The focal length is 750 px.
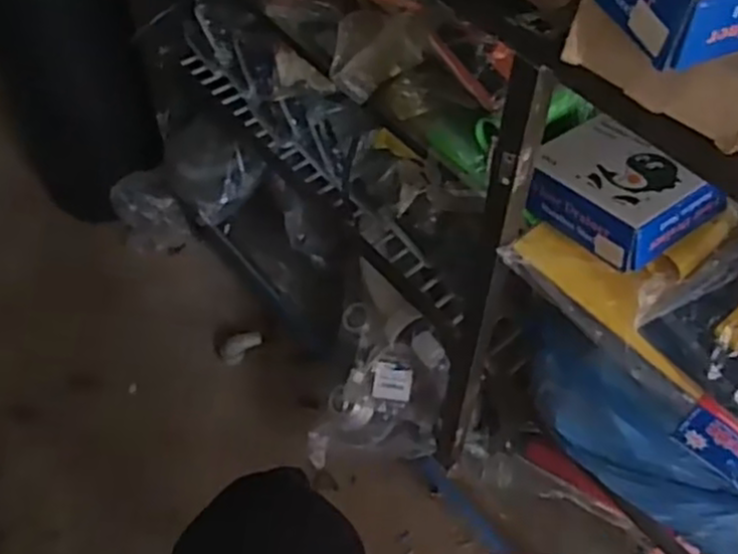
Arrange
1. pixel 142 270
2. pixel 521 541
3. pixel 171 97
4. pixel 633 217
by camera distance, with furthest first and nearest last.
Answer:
1. pixel 142 270
2. pixel 171 97
3. pixel 521 541
4. pixel 633 217

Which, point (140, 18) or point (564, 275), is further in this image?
point (140, 18)

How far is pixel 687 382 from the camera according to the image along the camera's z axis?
0.597 meters

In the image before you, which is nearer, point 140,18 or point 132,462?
point 140,18

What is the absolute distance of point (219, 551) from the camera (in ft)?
2.302

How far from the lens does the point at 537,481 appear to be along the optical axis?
101.3cm

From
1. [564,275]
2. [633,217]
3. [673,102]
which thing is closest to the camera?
[673,102]

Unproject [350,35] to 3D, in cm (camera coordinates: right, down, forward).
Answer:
(-1.9, -25.9, 77.4)

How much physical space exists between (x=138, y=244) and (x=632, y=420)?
1.053m

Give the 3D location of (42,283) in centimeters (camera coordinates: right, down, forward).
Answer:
(-58.2, -0.2, 143.6)

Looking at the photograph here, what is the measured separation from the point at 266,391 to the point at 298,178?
409mm

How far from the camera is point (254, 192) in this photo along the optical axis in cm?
128.1

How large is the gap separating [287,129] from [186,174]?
287 millimetres

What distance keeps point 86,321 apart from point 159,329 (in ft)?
0.419

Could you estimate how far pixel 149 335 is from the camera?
1.432 meters

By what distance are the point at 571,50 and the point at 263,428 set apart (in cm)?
97.5

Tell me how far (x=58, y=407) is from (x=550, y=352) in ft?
2.949

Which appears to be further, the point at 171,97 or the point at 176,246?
the point at 176,246

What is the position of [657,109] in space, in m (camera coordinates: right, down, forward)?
(0.177, -0.103, 0.431)

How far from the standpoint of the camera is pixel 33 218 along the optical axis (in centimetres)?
143.1

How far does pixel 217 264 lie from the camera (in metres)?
1.522

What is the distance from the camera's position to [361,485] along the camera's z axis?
1.276 meters

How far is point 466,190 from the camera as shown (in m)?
0.728
